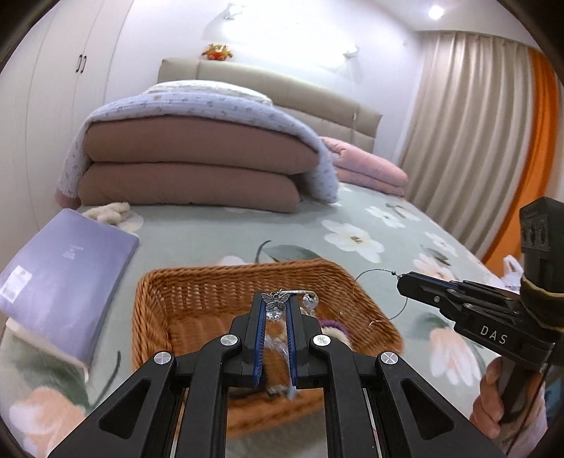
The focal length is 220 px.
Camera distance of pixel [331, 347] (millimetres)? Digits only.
72
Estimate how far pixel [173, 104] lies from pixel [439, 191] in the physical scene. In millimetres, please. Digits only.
2003
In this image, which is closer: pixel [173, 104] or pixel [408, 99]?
pixel [173, 104]
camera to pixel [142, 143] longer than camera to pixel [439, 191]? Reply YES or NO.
NO
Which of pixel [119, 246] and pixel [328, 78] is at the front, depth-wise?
pixel [119, 246]
